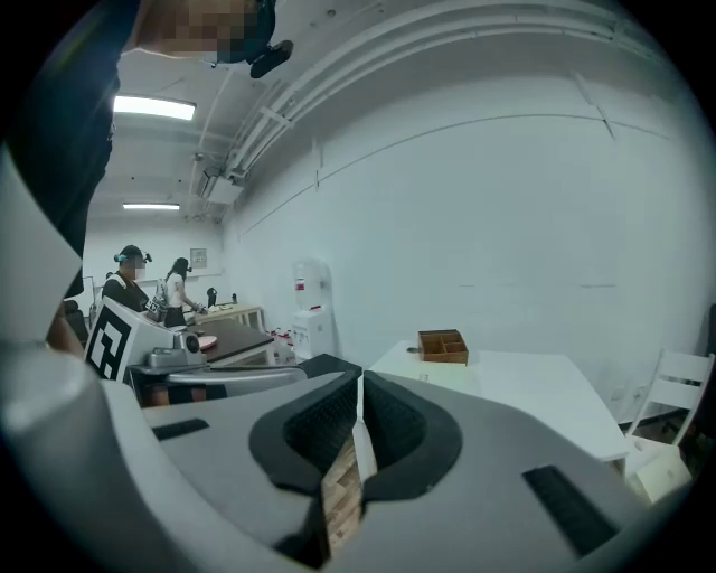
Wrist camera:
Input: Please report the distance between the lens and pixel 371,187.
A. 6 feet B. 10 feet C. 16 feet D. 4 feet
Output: D
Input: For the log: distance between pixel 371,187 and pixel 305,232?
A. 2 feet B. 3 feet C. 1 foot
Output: B
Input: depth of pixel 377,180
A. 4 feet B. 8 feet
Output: A
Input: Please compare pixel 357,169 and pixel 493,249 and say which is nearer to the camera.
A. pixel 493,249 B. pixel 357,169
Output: A
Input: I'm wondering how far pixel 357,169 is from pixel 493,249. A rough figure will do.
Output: 4 feet
